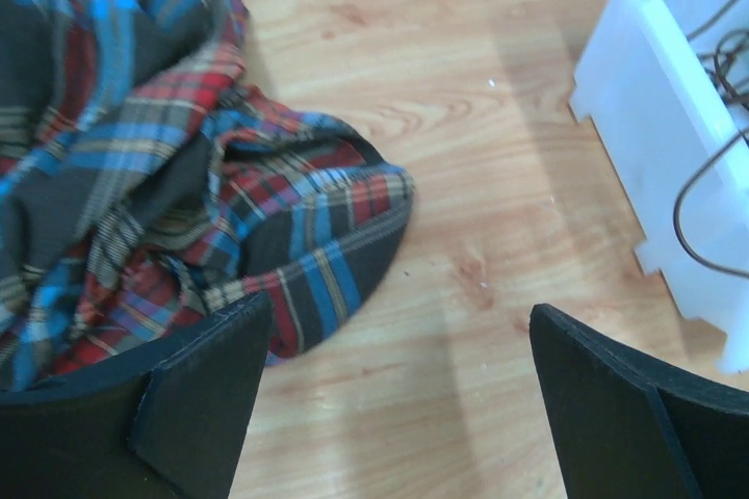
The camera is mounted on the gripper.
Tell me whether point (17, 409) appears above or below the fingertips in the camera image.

Below

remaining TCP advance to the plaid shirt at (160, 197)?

About 4.6 centimeters

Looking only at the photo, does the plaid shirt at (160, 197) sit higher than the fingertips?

Yes

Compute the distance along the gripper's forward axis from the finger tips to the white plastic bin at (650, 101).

About 9.0 centimeters

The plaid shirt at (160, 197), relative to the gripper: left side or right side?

Left

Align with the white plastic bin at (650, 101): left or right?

Right

